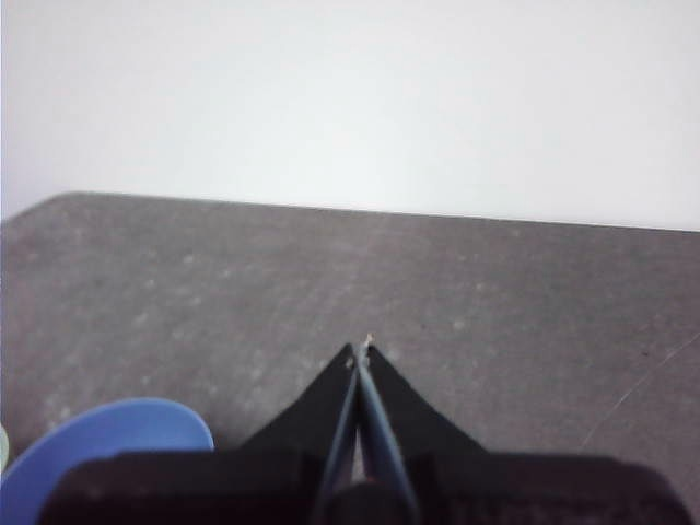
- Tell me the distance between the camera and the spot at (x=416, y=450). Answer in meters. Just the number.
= 0.079
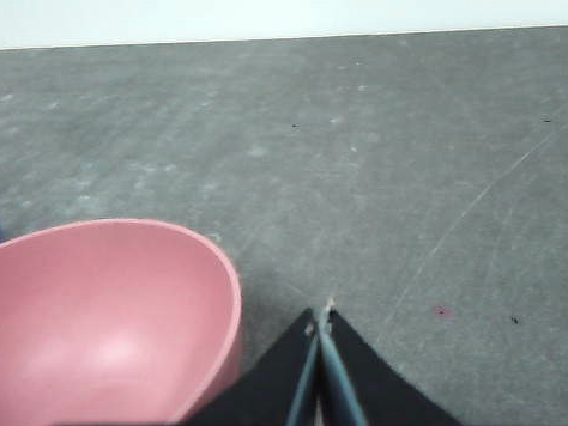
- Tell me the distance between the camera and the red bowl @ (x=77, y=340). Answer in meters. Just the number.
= 0.259
